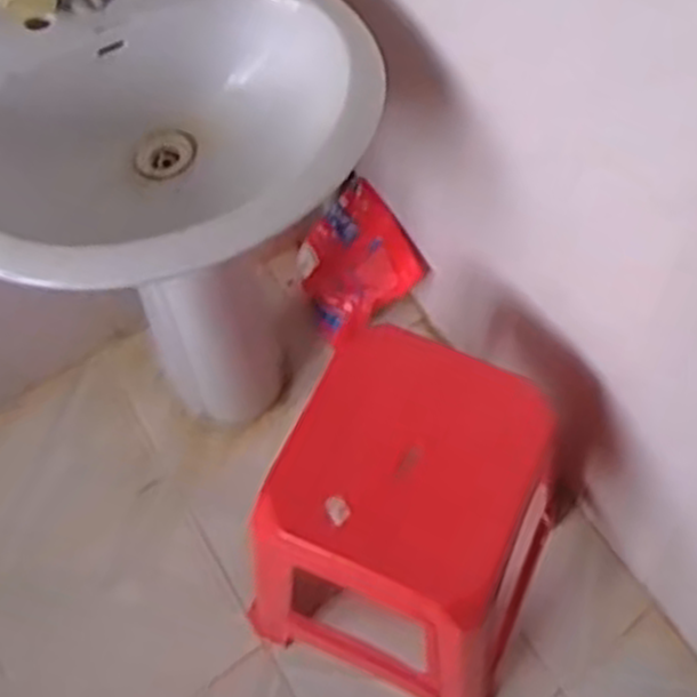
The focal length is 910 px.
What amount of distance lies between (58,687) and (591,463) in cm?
82.5

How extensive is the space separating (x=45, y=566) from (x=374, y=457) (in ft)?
2.260

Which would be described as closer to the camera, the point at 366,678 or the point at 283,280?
the point at 366,678

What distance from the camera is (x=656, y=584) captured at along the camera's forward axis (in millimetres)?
1416

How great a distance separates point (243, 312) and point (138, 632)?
50.2 centimetres

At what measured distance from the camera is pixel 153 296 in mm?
1572

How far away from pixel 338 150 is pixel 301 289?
0.751m

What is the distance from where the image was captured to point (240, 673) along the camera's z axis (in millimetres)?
1494

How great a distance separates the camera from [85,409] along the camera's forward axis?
1.630 m

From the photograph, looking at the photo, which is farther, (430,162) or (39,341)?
(39,341)

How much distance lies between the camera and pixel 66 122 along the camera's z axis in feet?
3.477

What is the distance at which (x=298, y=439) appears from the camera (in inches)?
43.16

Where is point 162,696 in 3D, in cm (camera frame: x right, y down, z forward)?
(-24.7, 48.0, 149.3)

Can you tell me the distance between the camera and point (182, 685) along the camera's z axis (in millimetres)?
1498

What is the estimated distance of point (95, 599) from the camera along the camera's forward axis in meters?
1.546

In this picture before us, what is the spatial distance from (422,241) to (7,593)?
2.625 feet

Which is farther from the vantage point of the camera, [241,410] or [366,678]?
[241,410]

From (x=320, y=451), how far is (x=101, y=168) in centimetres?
41.1

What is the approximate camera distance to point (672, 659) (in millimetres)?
1421

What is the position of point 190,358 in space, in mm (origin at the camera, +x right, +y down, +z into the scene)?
(-246, 2, 1589)

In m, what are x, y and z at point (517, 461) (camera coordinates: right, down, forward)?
(0.195, 0.121, 1.048)
